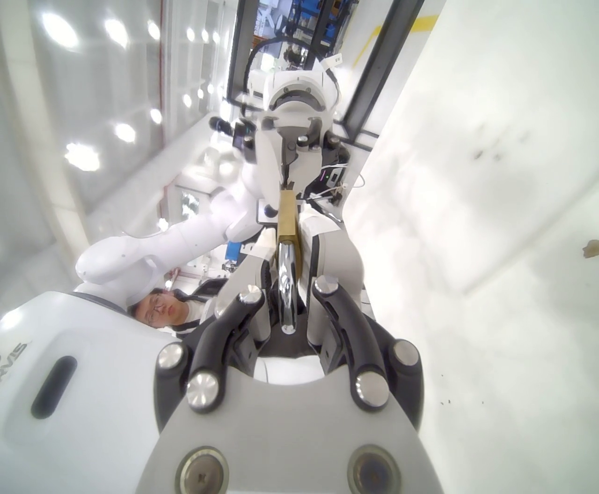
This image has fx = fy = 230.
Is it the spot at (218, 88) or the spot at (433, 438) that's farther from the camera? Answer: the spot at (218, 88)
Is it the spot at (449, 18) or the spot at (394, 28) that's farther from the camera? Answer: the spot at (394, 28)
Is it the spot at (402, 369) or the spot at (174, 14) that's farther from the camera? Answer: the spot at (174, 14)
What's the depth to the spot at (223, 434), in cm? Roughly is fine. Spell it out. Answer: five centimetres
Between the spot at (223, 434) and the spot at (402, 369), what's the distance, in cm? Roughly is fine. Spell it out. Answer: five centimetres
